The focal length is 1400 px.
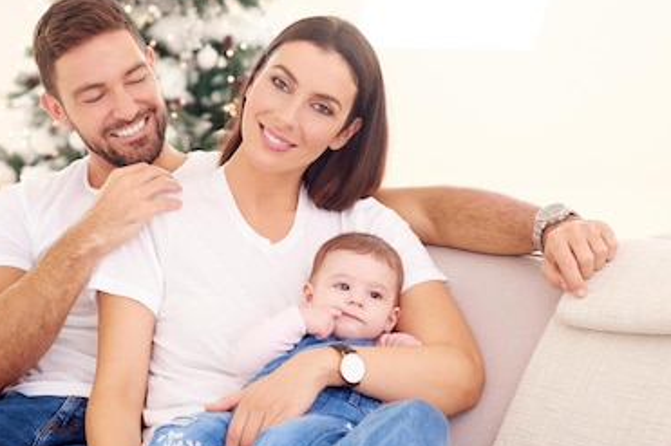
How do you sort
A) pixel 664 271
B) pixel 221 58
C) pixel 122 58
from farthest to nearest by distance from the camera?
pixel 221 58 > pixel 122 58 > pixel 664 271

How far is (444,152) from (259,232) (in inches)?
200

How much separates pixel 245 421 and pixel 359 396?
0.19 metres

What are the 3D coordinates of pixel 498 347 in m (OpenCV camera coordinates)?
(0.26, 0.20, 2.26)

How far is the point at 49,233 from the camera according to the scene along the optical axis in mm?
2452

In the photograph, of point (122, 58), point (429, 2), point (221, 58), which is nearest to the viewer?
point (122, 58)

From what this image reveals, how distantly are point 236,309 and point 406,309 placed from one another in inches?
10.9

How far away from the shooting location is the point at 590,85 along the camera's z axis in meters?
7.35

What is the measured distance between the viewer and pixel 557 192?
7.37 meters

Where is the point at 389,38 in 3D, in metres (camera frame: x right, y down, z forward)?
(0.28, -0.94, 7.18)

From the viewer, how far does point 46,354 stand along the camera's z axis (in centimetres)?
238

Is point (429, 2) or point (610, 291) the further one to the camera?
point (429, 2)

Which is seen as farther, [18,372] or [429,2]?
[429,2]

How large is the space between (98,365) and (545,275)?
720mm

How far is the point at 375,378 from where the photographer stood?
2.06 meters

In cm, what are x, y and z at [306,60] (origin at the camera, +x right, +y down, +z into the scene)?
(-5, -26, 225)

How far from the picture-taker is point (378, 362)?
207cm

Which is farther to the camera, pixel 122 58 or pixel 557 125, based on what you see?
pixel 557 125

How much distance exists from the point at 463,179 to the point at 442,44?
72 centimetres

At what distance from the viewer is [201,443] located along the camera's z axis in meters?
1.98

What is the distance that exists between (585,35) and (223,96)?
10.4 feet

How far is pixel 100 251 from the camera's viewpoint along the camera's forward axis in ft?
7.16

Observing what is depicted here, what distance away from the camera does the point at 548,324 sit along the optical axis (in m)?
2.22
